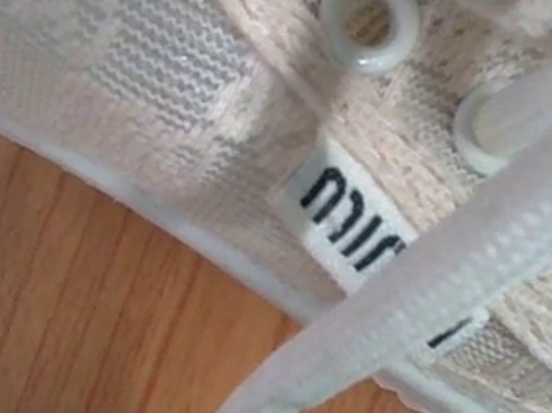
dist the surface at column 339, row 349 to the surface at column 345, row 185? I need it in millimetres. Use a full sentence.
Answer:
distance from the surface at column 339, row 349 to the surface at column 345, row 185 is roughly 17 millimetres
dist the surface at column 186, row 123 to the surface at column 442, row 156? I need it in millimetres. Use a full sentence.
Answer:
distance from the surface at column 186, row 123 to the surface at column 442, row 156 is roughly 23 millimetres
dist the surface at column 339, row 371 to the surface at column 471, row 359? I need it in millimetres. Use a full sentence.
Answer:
distance from the surface at column 339, row 371 to the surface at column 471, row 359 is roughly 17 millimetres
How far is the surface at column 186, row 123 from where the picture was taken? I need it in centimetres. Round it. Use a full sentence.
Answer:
The surface at column 186, row 123 lies at roughly 7 centimetres from the camera.
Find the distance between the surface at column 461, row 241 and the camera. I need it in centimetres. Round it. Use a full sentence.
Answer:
Relative to the camera, the surface at column 461, row 241 sits at a depth of 6 centimetres.
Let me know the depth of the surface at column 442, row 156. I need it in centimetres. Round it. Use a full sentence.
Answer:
The surface at column 442, row 156 appears at a camera distance of 7 centimetres.
